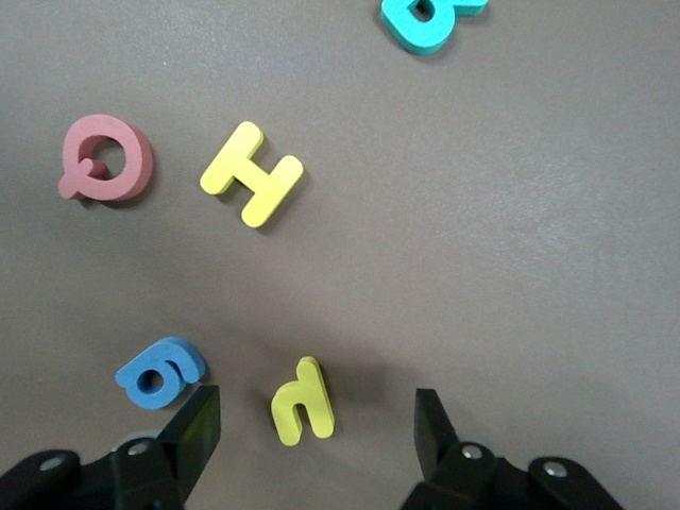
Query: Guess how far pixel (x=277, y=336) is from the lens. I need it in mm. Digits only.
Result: 171
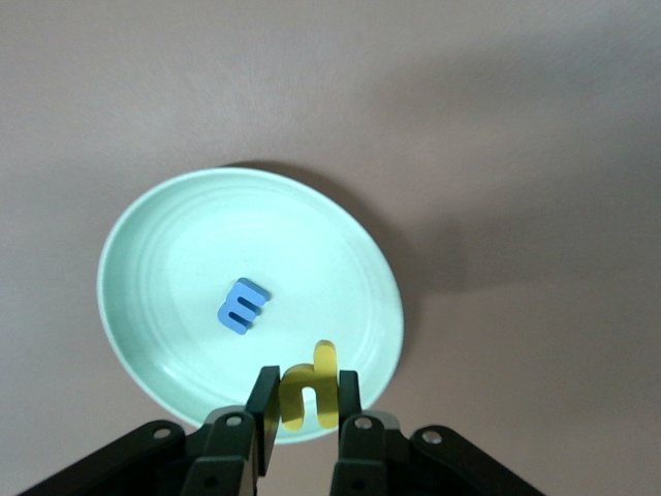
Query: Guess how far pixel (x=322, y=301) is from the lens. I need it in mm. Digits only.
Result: 269
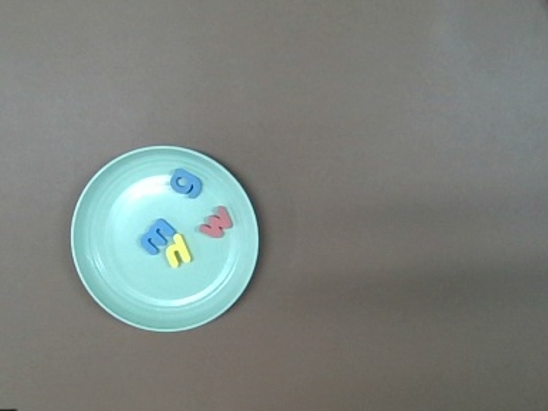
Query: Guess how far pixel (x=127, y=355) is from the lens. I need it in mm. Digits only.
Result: 606
